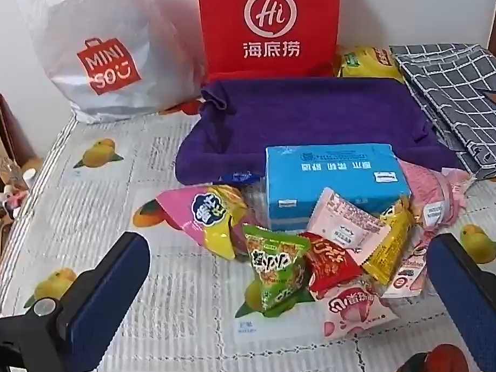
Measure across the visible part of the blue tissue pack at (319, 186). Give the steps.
True size ~ 15.3 cm
Edges: (266, 189), (406, 182)
Size in the image = sqrt((406 - 266)**2 + (189 - 182)**2) = 140 px
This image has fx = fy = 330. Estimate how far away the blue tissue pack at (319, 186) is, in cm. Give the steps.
Distance = focal length * true size / size in the image = 330 * 15.3 / 140 = 36.1 cm
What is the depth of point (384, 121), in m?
0.529
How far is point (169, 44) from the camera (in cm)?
50.0
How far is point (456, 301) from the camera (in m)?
0.082
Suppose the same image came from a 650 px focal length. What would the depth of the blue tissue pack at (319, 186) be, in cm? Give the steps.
Distance = focal length * true size / size in the image = 650 * 15.3 / 140 = 71.0 cm
